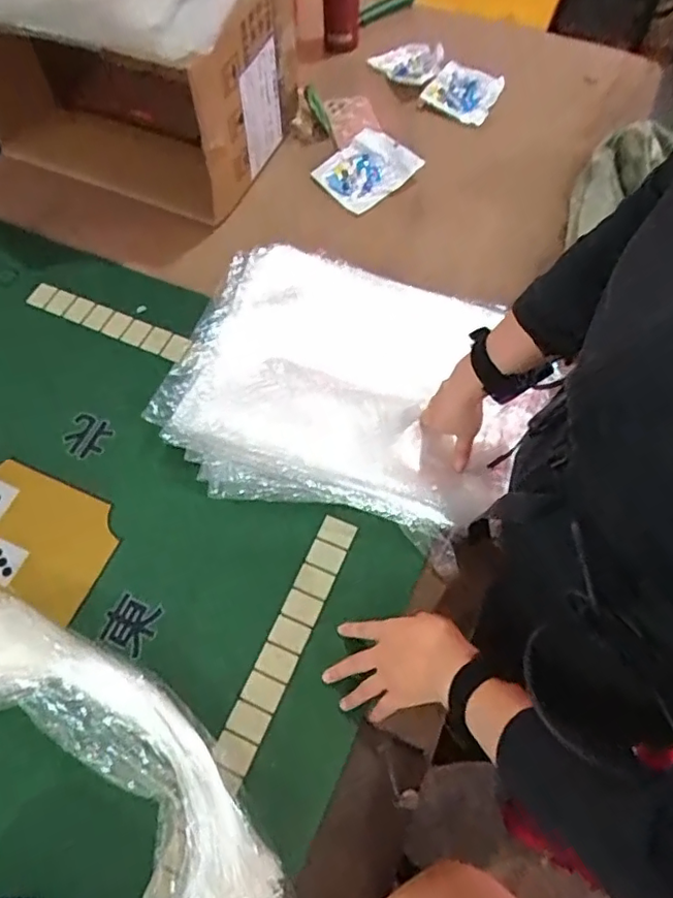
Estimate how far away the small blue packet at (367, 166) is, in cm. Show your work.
Endpoints: (333, 199), (399, 144)
Real span ≈ 13.6 cm
Apparent span = sqrt((399 - 333)^2 + (199 - 144)^2) = 86 px
Focal length ≈ 590 px
Depth = focal length * real span / apparent span = 590 * 13.6 / 86 = 93.3 cm
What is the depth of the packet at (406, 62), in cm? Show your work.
Endpoints: (367, 60), (443, 62)
Real span ≈ 13.5 cm
Apparent span = sqrt((443 - 367)^2 + (62 - 60)^2) = 76 px
Depth = focal length * real span / apparent span = 590 * 13.5 / 76 = 104.8 cm
